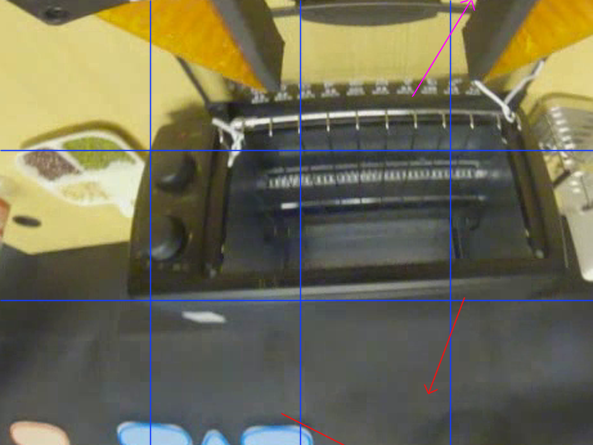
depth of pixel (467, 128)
about 14.4 inches
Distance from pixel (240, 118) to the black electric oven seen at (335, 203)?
about 6.3 inches
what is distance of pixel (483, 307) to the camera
about 22.6 inches
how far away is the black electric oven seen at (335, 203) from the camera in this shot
about 18.2 inches
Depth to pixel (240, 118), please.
about 14.3 inches
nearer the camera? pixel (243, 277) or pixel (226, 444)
pixel (243, 277)
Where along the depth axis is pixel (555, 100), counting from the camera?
about 13.8 inches
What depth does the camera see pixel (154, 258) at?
about 12.6 inches
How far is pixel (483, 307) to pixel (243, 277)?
about 17.2 inches
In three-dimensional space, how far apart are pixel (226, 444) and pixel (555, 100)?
about 27.5 inches
